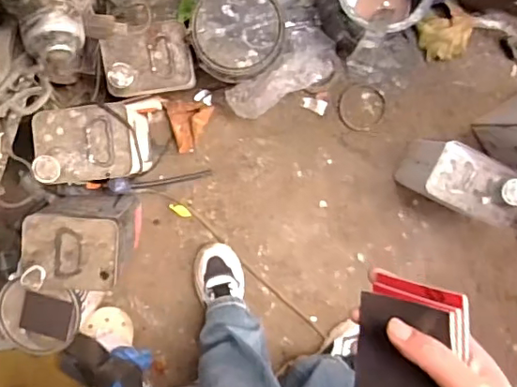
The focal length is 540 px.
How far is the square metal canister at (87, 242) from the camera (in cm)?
105.0
